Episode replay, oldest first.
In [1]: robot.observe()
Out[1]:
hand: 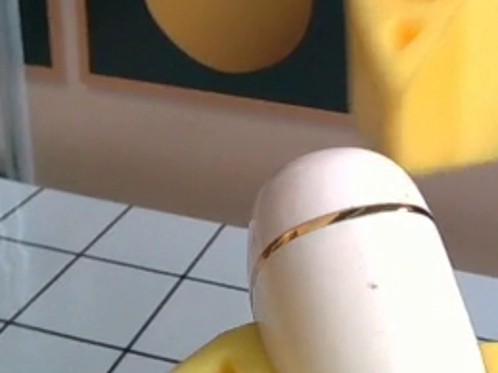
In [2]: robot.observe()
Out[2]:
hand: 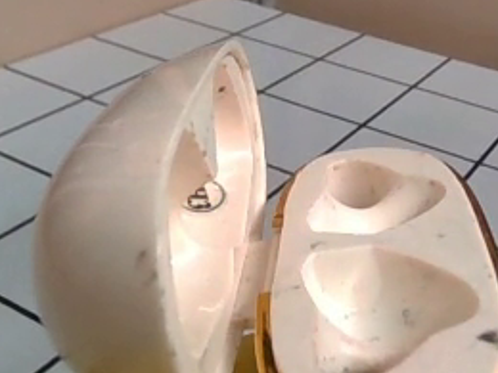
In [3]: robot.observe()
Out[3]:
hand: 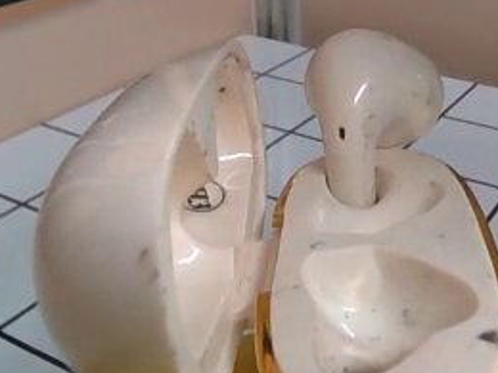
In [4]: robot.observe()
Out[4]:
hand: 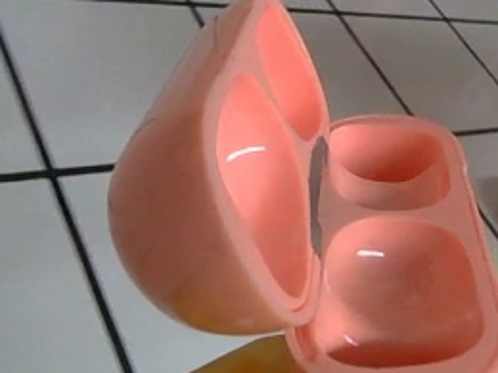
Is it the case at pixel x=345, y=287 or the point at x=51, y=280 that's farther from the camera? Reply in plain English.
I think the point at x=51, y=280.

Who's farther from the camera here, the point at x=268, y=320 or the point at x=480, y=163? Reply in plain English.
The point at x=480, y=163 is deeper.

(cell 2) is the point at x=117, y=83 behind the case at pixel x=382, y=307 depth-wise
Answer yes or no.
Yes.

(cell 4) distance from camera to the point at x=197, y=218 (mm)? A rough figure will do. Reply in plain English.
Around 63 mm.

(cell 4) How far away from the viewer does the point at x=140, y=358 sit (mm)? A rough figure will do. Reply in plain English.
It's about 252 mm away.

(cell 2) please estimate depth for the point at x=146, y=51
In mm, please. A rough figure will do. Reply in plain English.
Approximately 726 mm.

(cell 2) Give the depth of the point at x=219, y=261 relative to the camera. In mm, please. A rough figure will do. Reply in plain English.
I'd estimate 80 mm.

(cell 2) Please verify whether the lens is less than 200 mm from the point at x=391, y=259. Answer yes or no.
Yes.

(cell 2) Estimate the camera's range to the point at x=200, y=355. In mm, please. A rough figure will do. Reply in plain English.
Approximately 68 mm.

